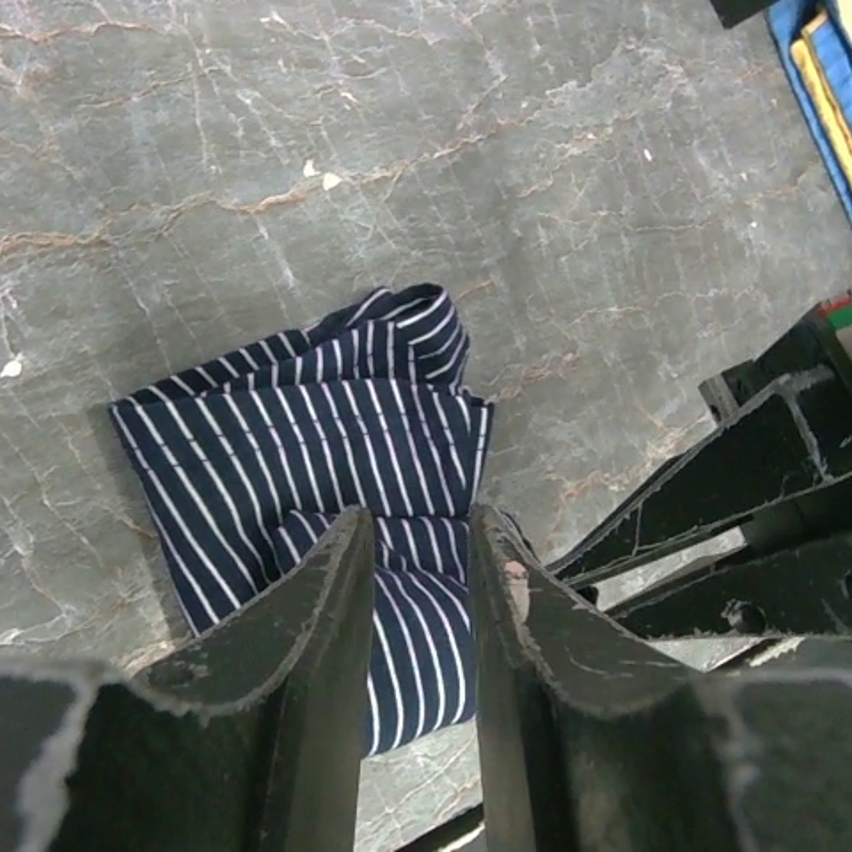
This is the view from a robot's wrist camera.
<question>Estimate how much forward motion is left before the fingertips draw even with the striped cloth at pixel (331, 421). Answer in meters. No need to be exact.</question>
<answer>About 0.06 meters along the axis.</answer>
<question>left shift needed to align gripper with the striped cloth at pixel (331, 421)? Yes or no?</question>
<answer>yes</answer>
